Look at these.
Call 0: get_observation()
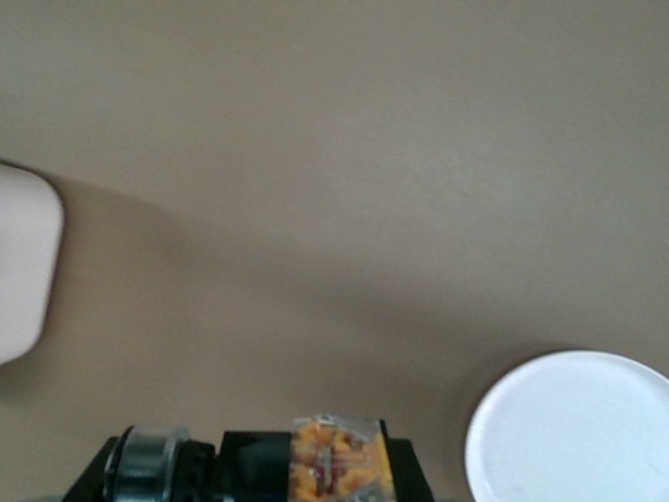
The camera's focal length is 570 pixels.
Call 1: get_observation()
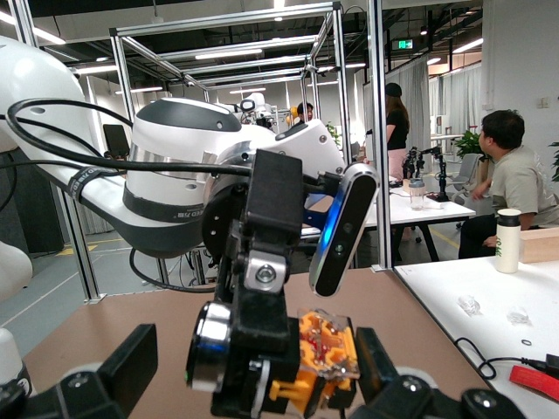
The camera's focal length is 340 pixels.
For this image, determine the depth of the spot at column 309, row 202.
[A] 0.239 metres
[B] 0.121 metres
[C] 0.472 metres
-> A
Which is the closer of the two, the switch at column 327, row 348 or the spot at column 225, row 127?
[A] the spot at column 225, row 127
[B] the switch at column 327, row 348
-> B
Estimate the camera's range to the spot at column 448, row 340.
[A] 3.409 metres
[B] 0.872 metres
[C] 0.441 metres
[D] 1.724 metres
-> B
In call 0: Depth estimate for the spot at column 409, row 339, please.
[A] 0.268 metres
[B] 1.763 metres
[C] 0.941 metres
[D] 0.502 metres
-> D
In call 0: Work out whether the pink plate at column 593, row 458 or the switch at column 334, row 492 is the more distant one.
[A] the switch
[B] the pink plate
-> B
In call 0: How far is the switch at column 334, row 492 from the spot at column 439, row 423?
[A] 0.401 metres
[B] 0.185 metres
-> A
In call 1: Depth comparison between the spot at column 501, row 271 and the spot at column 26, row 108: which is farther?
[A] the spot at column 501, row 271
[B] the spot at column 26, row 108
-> A
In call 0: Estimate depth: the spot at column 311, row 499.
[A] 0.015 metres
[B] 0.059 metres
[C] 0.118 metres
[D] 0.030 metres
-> C
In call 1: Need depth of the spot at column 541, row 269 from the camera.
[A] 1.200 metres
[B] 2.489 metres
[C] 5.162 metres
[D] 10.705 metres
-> A
